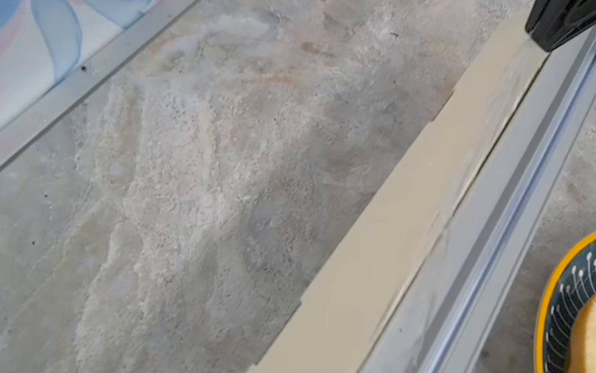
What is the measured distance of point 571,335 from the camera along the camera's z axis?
0.824ft

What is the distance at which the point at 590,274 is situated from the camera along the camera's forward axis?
283mm

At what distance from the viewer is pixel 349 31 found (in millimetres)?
406

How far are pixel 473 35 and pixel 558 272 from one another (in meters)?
0.233

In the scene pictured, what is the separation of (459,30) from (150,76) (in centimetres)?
27.2

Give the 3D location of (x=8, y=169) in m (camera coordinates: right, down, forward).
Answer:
(-0.183, -0.012, 0.332)

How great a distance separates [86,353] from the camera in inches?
10.96

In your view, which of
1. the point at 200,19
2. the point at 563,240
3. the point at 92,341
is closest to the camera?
the point at 92,341

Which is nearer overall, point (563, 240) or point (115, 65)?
point (563, 240)

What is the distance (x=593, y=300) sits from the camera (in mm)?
249

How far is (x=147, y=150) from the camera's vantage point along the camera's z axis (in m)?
0.340

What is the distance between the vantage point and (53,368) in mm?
275

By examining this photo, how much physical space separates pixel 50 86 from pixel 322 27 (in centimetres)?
21.7

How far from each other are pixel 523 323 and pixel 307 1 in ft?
1.009

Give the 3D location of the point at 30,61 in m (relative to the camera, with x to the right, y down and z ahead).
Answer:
(-0.188, -0.086, 0.362)

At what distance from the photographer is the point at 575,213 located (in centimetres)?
32.8

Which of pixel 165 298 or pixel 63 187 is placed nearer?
pixel 165 298

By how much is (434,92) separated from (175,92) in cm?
20.5

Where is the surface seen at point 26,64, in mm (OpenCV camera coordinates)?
(-190, -83, 360)

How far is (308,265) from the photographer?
303 mm

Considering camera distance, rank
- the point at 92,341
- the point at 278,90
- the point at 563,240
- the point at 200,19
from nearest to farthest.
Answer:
the point at 92,341, the point at 563,240, the point at 278,90, the point at 200,19

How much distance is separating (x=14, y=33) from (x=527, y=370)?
0.391 meters

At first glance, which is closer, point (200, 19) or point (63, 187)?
point (63, 187)
